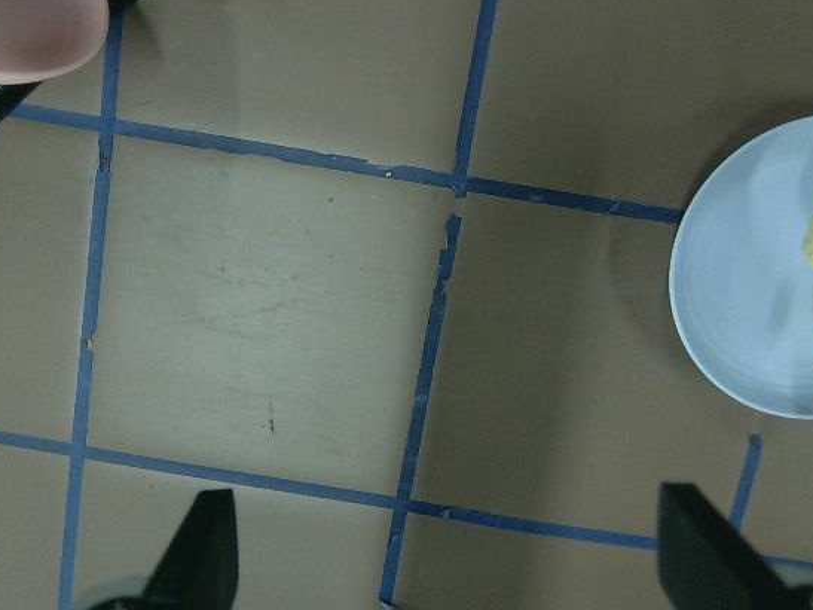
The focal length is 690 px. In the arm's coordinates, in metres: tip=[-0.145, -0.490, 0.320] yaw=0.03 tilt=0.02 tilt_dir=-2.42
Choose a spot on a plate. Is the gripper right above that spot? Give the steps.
Plate: at (748, 296)
Spot straight below the gripper: (415, 280)
Gap right in the picture: about 0.227 m
Gap up in the picture: about -0.015 m
Picture right, in the arm's axes = (cos(yaw), sin(yaw)) = (cos(0.03), sin(0.03)) = (1.000, 0.030)
Picture up, in the arm's axes = (-sin(yaw), cos(yaw)) = (-0.030, 1.000)
Move = gap right * picture right + gap up * picture up = 0.227 * (1.000, 0.030) + (-0.015) * (-0.030, 1.000) = (0.227, -0.008) m
Goal = tip + move = (-0.145, -0.490) + (0.227, -0.008) = (0.082, -0.498) m
Distance to move = sqrt(0.227^2 + (-0.008)^2) = 0.227 m
Lined up (within 0.02 m)? 0.227 >= 0.02, so no
